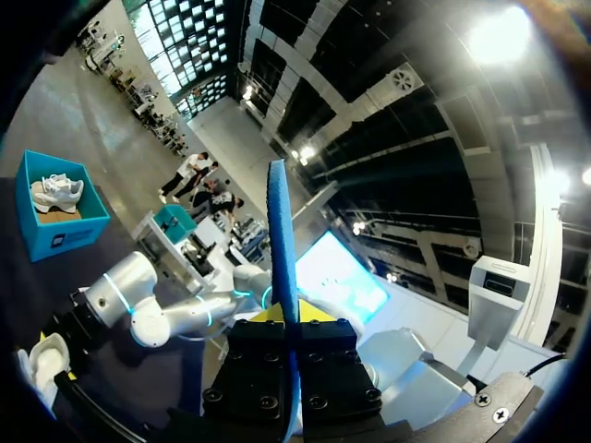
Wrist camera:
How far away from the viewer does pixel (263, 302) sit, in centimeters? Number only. 48.9
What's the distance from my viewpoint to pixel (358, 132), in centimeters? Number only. 437.4
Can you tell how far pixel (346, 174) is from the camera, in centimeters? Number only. 592.1
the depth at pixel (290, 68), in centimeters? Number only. 419.2
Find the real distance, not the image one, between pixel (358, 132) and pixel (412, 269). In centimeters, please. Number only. 464.7
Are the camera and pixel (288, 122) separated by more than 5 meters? Yes.
